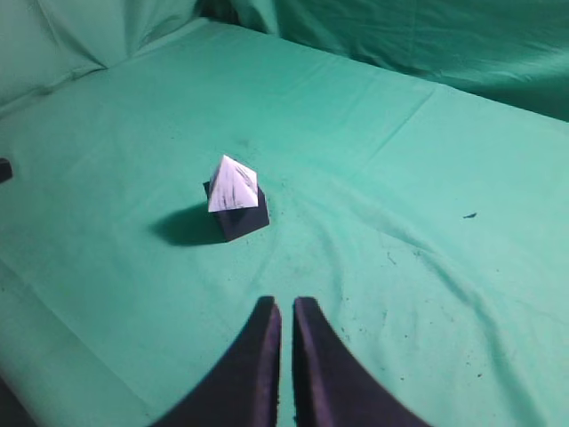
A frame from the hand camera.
### Along the viewing direction, how far away is the pyramid @ [234, 190] in centimetres?
52.0 cm

### Confirm or deny: the pyramid @ [234, 190] is wider than 10 cm.
no

